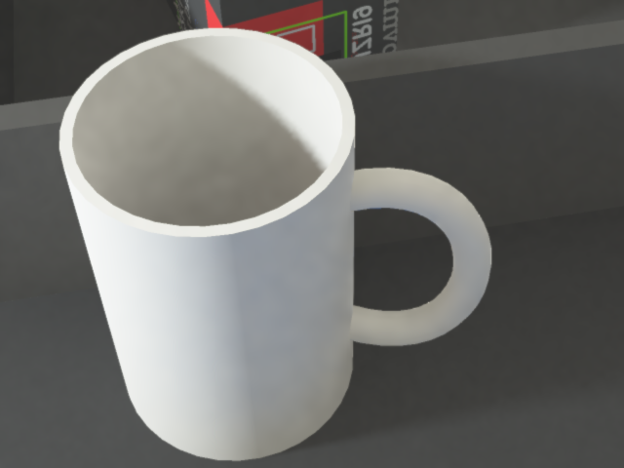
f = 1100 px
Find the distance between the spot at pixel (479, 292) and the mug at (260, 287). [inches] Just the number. 2.6
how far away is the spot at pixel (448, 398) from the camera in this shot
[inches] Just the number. 13.0
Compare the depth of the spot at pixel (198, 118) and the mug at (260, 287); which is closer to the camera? mug at (260, 287)
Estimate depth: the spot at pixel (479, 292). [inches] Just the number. 11.5
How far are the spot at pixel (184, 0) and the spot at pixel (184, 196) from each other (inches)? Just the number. 4.5
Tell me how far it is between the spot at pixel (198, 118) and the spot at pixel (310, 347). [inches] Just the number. 2.8
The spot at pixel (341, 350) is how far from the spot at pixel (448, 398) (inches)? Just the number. 1.6
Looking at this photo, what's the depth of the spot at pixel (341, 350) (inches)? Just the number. 12.2
